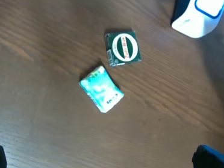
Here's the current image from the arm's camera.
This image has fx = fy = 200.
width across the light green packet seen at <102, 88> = 5 cm
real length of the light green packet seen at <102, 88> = 8 cm
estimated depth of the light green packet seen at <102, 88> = 36 cm
